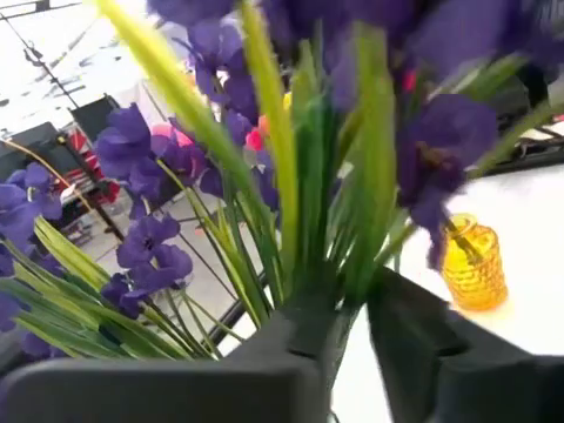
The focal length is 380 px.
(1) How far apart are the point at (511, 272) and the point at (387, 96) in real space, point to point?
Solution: Approx. 448 mm
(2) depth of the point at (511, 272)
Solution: Approx. 440 mm
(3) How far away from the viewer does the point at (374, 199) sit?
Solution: Approx. 95 mm
